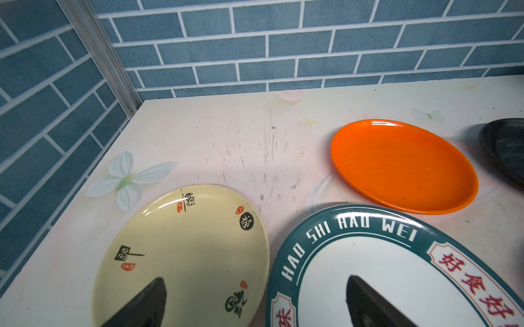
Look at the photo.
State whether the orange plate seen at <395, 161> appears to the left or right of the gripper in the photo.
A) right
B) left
A
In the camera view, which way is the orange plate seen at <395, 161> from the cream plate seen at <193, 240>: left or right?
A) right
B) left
A
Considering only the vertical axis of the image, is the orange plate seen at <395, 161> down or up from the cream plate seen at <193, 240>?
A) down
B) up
B
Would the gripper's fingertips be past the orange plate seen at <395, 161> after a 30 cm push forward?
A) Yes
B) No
A
